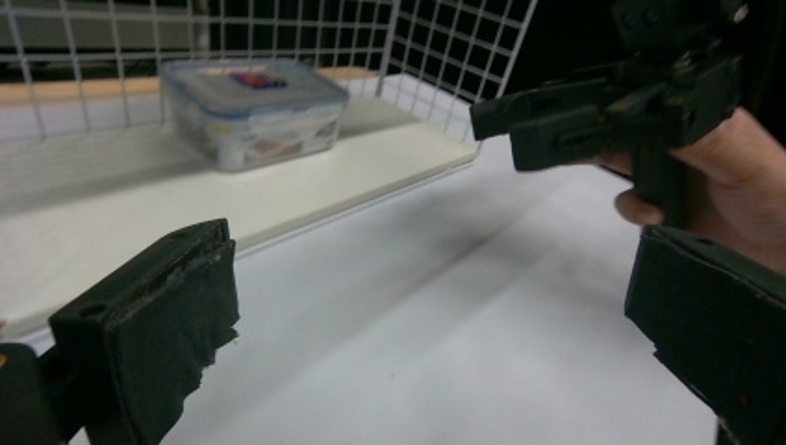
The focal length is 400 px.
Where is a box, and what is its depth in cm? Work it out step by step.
Pixel: (258, 108)
Edges: (174, 117), (339, 113)
Span in the image = √((339 - 174)² + (117 - 113)²) = 165 px
Actual span ≈ 12.2 cm
Depth = focal length × actual span / span in the image = 400 × 12.2 / 165 = 29.6 cm
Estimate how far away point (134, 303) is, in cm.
6.0
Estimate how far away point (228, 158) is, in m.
0.282
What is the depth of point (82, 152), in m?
0.270
